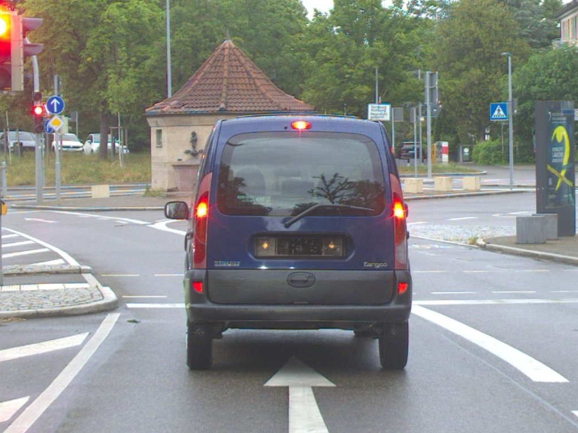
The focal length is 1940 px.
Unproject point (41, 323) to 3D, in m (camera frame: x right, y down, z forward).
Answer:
(-2.32, 1.00, 18.25)

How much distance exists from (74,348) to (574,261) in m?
13.9

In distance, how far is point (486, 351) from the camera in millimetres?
15369

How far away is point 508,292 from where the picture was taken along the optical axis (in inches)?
868

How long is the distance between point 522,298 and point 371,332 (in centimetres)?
790

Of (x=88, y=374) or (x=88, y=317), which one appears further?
(x=88, y=317)

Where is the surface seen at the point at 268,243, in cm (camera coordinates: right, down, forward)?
(-14, 19, 1326)

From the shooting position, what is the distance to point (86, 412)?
38.9ft

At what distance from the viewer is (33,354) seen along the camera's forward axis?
1554cm

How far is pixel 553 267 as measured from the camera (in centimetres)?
2687

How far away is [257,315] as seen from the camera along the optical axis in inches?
526

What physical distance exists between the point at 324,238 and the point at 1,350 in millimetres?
3758

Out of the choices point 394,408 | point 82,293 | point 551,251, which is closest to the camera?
point 394,408

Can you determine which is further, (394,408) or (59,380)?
(59,380)

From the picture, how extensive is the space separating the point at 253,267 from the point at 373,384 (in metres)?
1.15

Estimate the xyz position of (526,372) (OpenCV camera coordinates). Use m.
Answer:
(1.73, 1.12, 14.01)

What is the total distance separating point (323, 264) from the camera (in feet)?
43.9

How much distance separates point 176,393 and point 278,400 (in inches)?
27.2

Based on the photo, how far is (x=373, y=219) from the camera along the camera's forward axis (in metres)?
13.3

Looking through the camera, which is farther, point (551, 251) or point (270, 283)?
point (551, 251)

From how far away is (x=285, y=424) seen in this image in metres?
11.3

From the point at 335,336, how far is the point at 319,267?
502 millimetres

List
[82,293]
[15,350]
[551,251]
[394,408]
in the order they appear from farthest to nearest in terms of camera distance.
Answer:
[551,251], [82,293], [15,350], [394,408]
